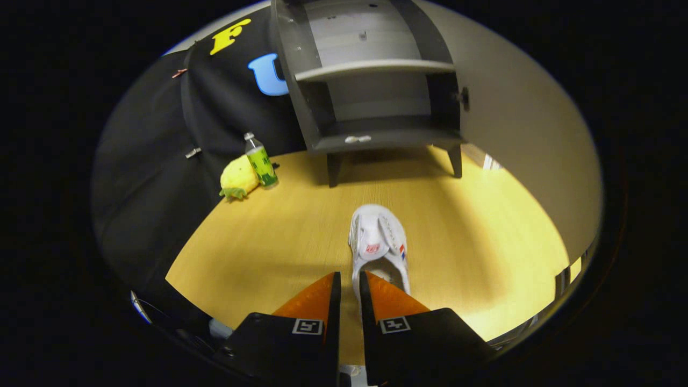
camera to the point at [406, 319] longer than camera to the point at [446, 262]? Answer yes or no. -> No.
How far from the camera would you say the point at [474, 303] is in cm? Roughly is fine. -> Roughly 17 centimetres.
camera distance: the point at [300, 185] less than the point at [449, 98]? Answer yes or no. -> No.
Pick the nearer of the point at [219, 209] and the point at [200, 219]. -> The point at [219, 209].
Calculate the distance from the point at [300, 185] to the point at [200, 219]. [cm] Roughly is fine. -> Roughly 71 centimetres.
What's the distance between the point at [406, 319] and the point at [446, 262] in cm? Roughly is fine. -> Roughly 24 centimetres.
